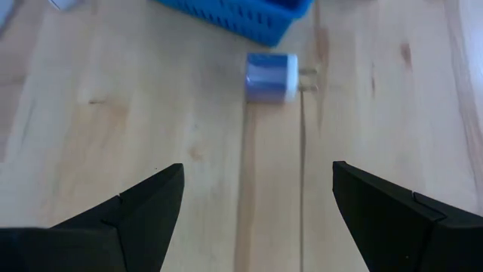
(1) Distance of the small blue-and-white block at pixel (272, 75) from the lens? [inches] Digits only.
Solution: 6.4
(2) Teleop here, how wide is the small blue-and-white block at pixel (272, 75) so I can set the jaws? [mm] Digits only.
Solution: 35
